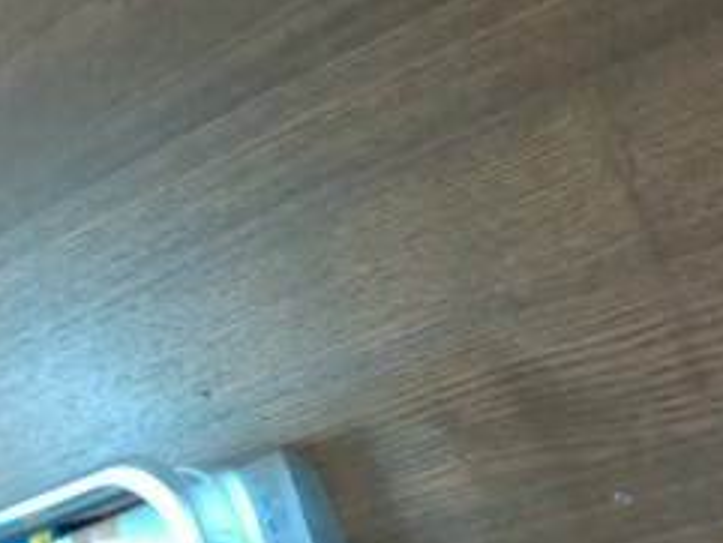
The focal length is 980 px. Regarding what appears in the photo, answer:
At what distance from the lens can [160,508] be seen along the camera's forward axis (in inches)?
11.62

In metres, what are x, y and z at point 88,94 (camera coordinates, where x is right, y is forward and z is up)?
(-0.104, 0.362, 0.068)

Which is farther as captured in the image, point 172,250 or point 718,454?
point 172,250

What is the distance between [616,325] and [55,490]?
21.0 cm

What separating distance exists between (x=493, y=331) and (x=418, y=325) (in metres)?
0.024

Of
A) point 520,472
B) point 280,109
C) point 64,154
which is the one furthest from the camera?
point 64,154

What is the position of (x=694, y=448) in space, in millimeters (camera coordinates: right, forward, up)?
(93, 285, -50)

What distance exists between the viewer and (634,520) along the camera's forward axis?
29.1cm

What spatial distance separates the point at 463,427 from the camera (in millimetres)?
309

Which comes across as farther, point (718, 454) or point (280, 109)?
point (280, 109)

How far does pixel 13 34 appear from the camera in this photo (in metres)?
0.375

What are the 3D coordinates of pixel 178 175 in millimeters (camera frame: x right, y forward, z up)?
(-67, 347, 35)

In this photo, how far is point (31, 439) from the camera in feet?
1.219

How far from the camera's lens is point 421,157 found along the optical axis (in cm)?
31.4

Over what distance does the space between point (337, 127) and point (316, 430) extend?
0.332ft

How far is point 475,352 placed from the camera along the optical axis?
0.308 m

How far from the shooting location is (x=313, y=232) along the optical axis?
0.328 m

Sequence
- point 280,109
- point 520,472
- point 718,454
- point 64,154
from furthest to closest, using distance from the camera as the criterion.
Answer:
point 64,154 > point 280,109 > point 520,472 > point 718,454

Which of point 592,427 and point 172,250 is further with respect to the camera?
point 172,250

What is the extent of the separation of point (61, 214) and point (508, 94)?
0.175m

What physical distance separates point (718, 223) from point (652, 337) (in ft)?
0.121

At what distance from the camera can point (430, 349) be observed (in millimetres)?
313
